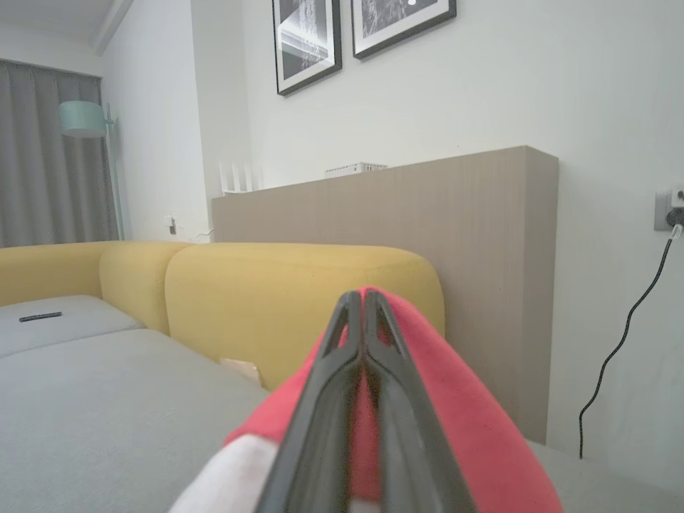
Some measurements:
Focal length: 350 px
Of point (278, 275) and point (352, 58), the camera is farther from point (352, 58).
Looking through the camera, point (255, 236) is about 1.51m away.
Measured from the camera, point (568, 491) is 0.42m away.
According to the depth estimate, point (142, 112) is 2.34m from the camera.
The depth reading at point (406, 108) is 1.20m.
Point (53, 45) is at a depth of 2.81m.
